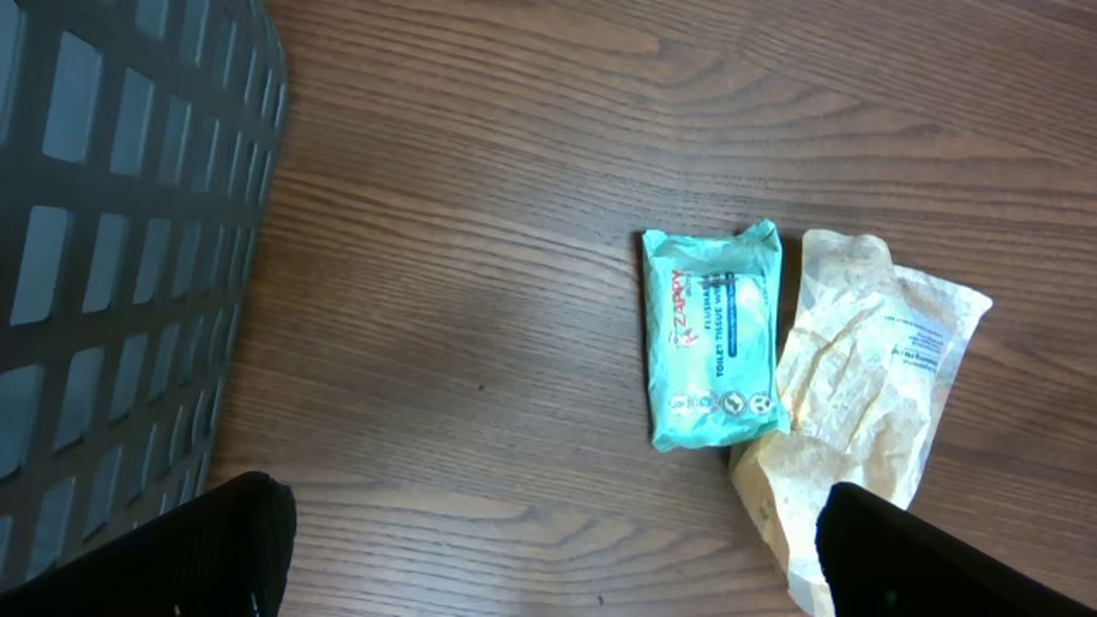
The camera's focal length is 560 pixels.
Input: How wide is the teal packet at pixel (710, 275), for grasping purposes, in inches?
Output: About 2.8 inches.
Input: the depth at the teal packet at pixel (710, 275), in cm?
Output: 30.6 centimetres.
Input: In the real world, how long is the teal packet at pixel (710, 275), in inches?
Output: It measures roughly 4.7 inches.
